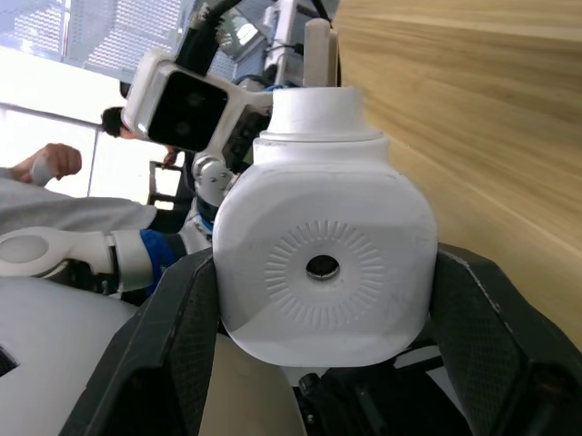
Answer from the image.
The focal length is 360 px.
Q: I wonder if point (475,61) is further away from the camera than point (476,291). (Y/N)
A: Y
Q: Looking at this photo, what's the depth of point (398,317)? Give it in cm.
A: 9.1 cm
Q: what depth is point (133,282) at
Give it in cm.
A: 32.8 cm
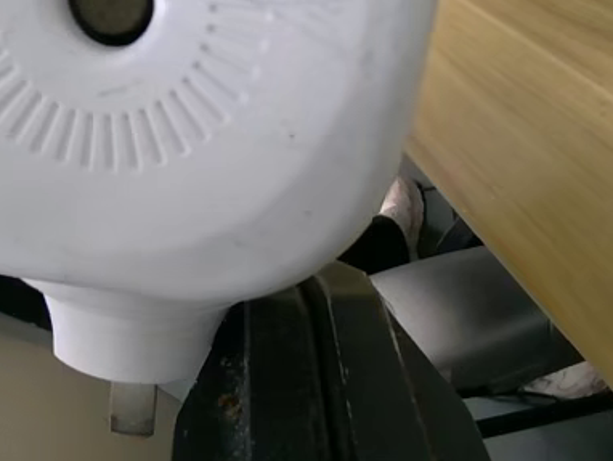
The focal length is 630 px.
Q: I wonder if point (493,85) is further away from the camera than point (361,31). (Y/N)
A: Y
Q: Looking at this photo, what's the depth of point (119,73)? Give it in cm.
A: 5.5 cm
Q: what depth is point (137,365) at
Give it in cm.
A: 7.0 cm
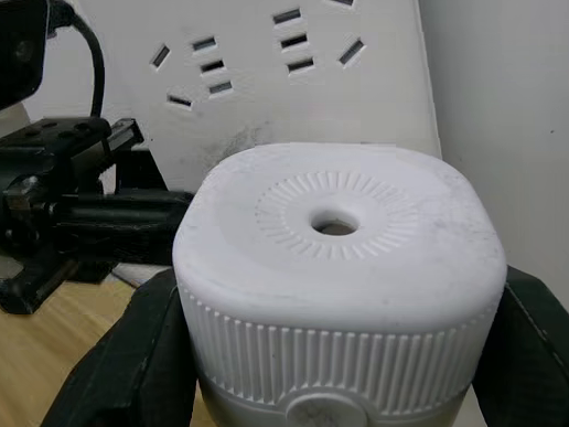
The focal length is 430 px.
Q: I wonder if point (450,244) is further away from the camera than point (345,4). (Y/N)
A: N
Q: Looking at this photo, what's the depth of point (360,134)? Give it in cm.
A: 11.2 cm
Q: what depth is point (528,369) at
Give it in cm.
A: 6.7 cm
